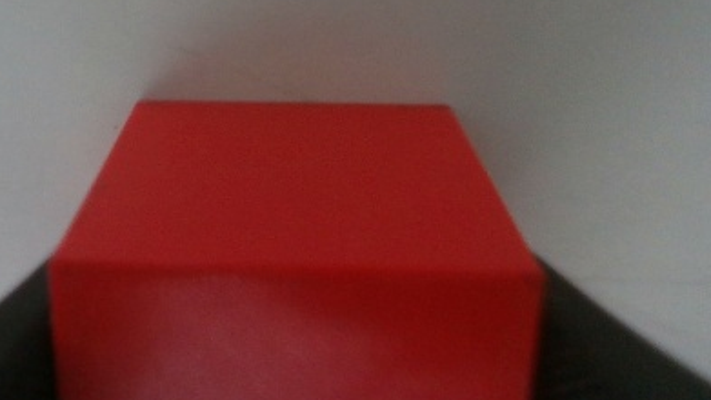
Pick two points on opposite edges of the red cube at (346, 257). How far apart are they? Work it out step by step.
Physical size ≈ 5.3 cm
Opposite edges: (53, 257), (531, 257)
Apparent size = 531 - 53 = 478 px
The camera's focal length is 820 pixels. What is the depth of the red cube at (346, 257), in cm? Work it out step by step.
Depth = focal length · physical size / apparent size = 820 · 5.3 / 478 = 9.1 cm
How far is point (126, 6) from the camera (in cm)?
12.9
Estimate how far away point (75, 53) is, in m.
0.13
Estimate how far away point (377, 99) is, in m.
0.13
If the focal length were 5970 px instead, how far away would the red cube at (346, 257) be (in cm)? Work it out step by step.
Depth = focal length · physical size / apparent size = 5970 · 5.3 / 478 = 66.2 cm
